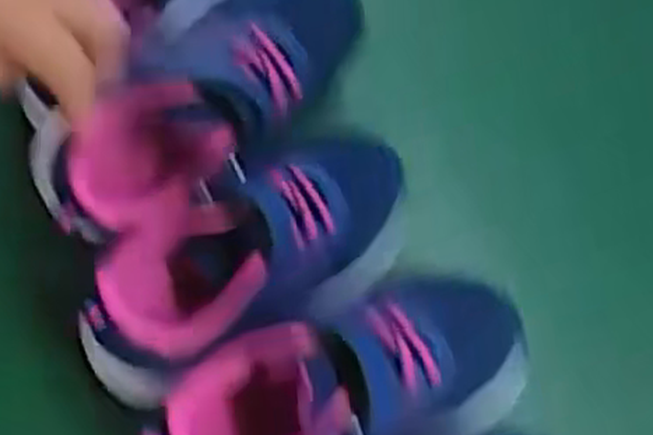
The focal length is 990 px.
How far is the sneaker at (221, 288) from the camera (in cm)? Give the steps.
Opposite edges: (83, 354), (402, 175)
Physical size parallel to the image plane ≈ 16.3 cm
Apparent size = sqrt((402 - 83)^2 + (354 - 175)^2) = 366 px
Distance = focal length * physical size / apparent size = 990 * 16.3 / 366 = 44.1 cm
